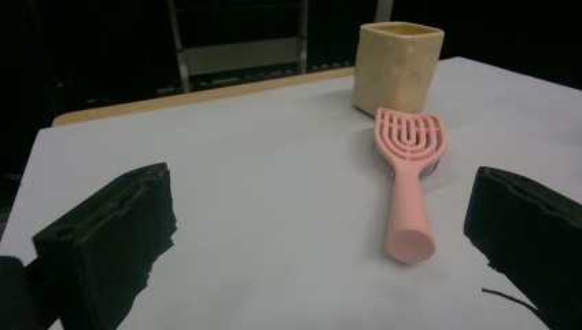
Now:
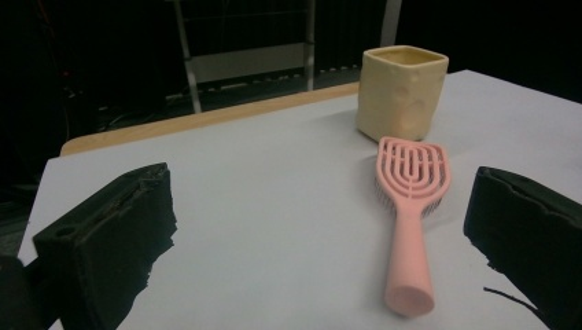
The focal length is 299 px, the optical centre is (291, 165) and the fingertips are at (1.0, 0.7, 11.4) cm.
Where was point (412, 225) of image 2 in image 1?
[410, 183]
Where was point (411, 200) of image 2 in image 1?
[408, 161]
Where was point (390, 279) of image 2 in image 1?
[391, 228]
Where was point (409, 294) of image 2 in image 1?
[410, 240]
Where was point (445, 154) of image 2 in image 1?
[441, 123]
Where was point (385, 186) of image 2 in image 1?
[383, 150]
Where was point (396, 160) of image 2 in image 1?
[393, 127]
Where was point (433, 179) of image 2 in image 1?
[430, 144]
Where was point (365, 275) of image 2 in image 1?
[365, 231]
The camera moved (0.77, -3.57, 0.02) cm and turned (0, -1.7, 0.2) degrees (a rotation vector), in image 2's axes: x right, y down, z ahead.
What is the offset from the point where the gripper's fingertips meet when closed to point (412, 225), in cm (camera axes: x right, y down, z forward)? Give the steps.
Same point in image 1: (410, 183)
Lens distortion: small
With the camera's turn undone = (410, 183) rotated by (0, 1.7, -0.2) degrees = (420, 183)
Parallax in y = 183 − 225 = -42 px
Pixels from centre = 183 − 165 = 18 px
Depth = (focal length × move down − pixels from centre × move ahead) ÷ parallax = (299 × (-3.57) − 18 × 0.02) ÷ (-42) = (-1067.43 − 0.36) ÷ (-42) = -1067.79 ÷ (-42) = 25.4 cm
Right of the camera = (x − centre x) × depth ÷ focal length = (412 − 291) × 25.4 ÷ 299 = 10.3 cm
Down from the camera = (y − centre y) × depth ÷ focal length = (225 − 165) × 25.4 ÷ 299 = 5.1 cm
From the fingertips = (right, down, depth) − fingertips = (10.3, 5.1, 25.4) − (1.0, 0.7, 11.4) = (9.3, 4.4, 14.0) cm
Between the fingers? no
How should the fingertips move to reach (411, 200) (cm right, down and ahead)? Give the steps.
Same point in image 1: (408, 161)
Lens distortion: small
With the camera's turn undone = (408, 161) rotated by (0, 1.7, -0.2) degrees = (418, 161)
Parallax in y = 161 − 200 = -39 px
Pixels from centre = 161 − 165 = -4 px
Depth = (focal length × move down − pixels from centre × move ahead) ÷ parallax = (299 × (-3.57) − (-4) × 0.02) ÷ (-39) = (-1067.43 − (-0.08)) ÷ (-39) = -1067.35 ÷ (-39) = 27.4 cm
Right of the camera = (x − centre x) × depth ÷ focal length = (411 − 291) × 27.4 ÷ 299 = 11.0 cm
Down from the camera = (y − centre y) × depth ÷ focal length = (200 − 165) × 27.4 ÷ 299 = 3.2 cm
From the fingertips = (right, down, depth) − fingertips = (11.0, 3.2, 27.4) − (1.0, 0.7, 11.4) = (10.0, 2.5, 16.0) cm
Between the fingers? no
